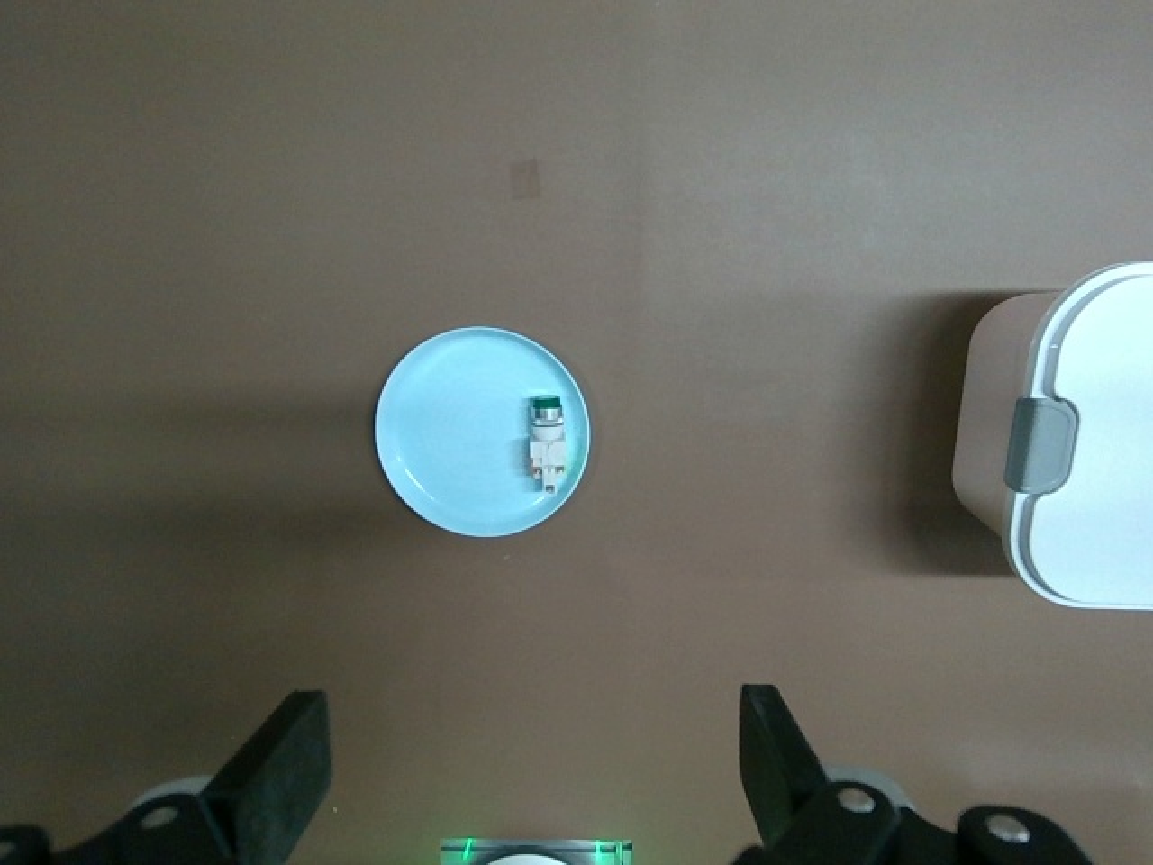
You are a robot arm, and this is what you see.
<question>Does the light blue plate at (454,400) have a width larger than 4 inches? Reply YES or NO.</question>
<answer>YES</answer>
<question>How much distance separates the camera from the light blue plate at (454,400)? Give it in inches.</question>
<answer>23.9 inches or so.</answer>
